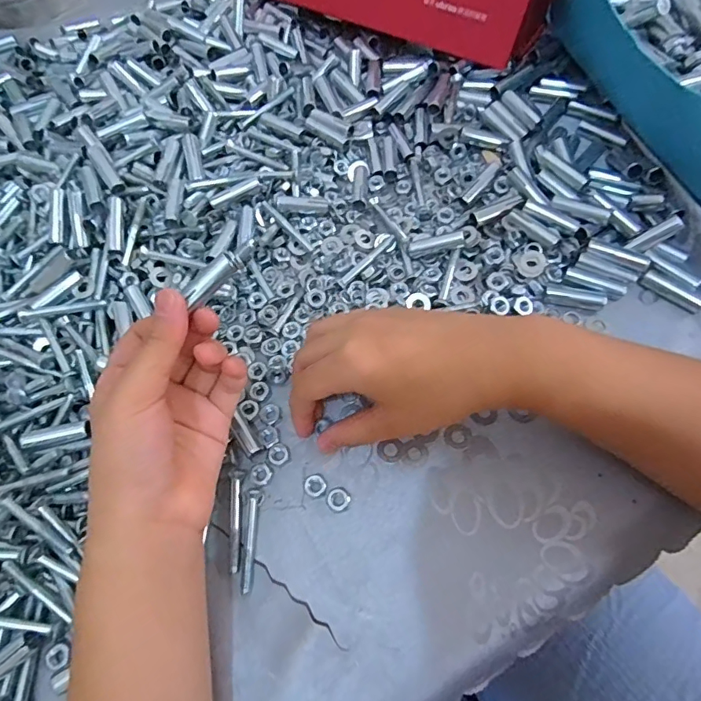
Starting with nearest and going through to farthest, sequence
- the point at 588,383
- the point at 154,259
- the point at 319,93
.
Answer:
the point at 588,383 < the point at 154,259 < the point at 319,93

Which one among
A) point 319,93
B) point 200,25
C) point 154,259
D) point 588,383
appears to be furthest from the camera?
point 200,25

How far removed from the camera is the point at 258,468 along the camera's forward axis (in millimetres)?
300

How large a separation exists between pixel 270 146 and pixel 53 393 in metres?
0.242

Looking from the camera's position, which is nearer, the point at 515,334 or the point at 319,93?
the point at 515,334

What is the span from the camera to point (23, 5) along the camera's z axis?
55.0cm

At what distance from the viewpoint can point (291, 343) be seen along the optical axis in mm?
333

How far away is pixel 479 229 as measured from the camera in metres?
0.353

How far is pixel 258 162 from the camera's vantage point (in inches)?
15.21

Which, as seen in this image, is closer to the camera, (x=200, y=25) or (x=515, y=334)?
(x=515, y=334)

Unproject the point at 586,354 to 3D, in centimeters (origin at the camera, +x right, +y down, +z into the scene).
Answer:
(11.5, 0.2, 24.0)

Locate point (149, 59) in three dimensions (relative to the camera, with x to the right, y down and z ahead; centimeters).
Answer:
(-18.6, -26.9, 45.2)

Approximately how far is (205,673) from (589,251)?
1.103 ft

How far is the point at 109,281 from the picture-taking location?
34.4cm

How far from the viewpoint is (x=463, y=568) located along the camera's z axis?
0.269 m

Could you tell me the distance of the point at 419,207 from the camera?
0.374 metres

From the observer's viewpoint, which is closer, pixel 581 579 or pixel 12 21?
pixel 581 579

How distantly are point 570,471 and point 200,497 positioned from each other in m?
0.209

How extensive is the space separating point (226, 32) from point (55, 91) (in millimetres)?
163

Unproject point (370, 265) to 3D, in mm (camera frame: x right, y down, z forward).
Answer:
(14, -61, 350)

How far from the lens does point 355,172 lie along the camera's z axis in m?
0.390

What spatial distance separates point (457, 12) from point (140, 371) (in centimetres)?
38.8

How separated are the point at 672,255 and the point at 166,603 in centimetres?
37.0
